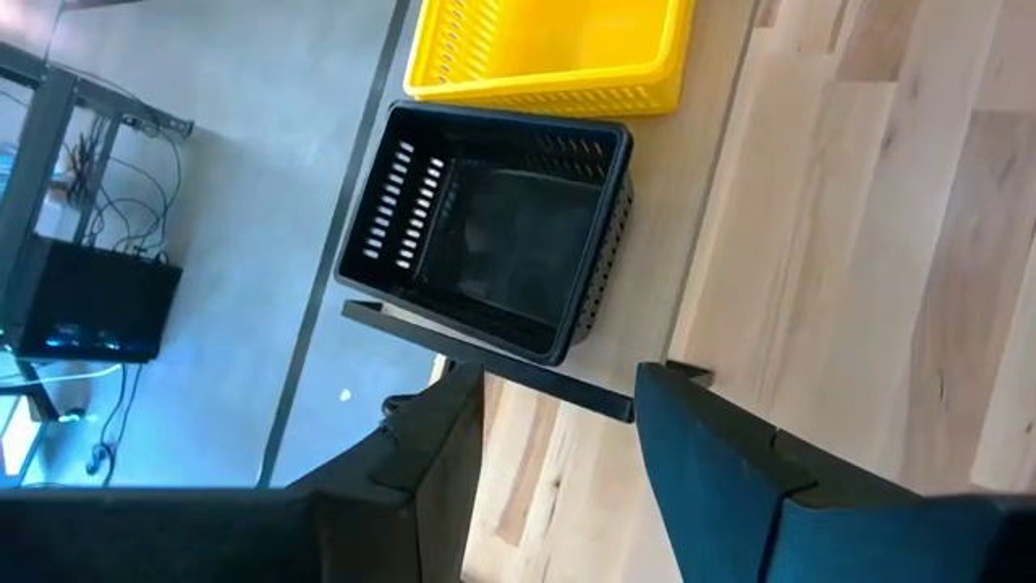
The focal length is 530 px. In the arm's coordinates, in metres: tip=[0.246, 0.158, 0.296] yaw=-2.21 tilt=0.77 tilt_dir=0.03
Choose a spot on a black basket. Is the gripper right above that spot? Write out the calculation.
Black basket: at (483, 237)
Going straight down, the gripper lands at: (765, 408)
Error right in the picture ≈ -0.138 m
Error up in the picture ≈ 0.108 m
Picture right, in the arm's axes = (cos(yaw), sin(yaw)) = (cos(-2.21), sin(-2.21)) = (-0.597, -0.803)
Picture up, in the arm's axes = (-sin(yaw), cos(yaw)) = (0.803, -0.597)
Move = error right · picture right + error up · picture up = -0.138 · (-0.597, -0.803) + 0.108 · (0.803, -0.597) = (0.169, 0.046) m
New position = tip + move = (0.246, 0.158) + (0.169, 0.046) = (0.415, 0.204) m
Length of the move = √(0.169² + 0.046²) = 0.175 m
Lined up (within 0.02 m)? 0.175 ≥ 0.02, so no
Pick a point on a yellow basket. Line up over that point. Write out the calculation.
Yellow basket: at (562, 57)
Going straight down, the gripper lands at: (765, 408)
Error right in the picture ≈ -0.074 m
Error up in the picture ≈ 0.212 m
Picture right, in the arm's axes = (cos(yaw), sin(yaw)) = (cos(-2.21), sin(-2.21)) = (-0.597, -0.803)
Picture up, in the arm's axes = (-sin(yaw), cos(yaw)) = (0.803, -0.597)
Move = error right · picture right + error up · picture up = -0.074 · (-0.597, -0.803) + 0.212 · (0.803, -0.597) = (0.214, -0.067) m
New position = tip + move = (0.246, 0.158) + (0.214, -0.067) = (0.460, 0.091) m
Length of the move = √(0.214² + (-0.067)²) = 0.224 m
Lined up to begin with (within 0.02 m)? 0.224 ≥ 0.02, so no
